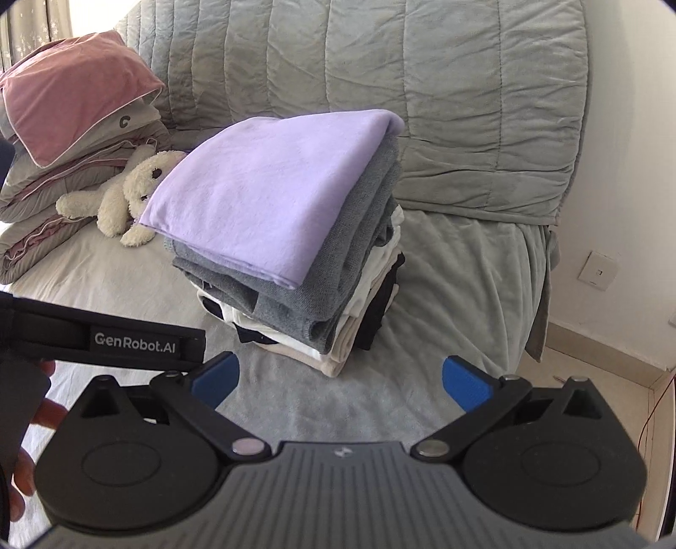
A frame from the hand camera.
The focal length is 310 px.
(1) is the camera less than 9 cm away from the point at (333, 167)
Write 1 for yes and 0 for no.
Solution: 0
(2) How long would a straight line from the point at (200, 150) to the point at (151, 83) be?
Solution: Straight line: 45.9 cm.
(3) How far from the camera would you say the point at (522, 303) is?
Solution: It's about 32.0 cm away.
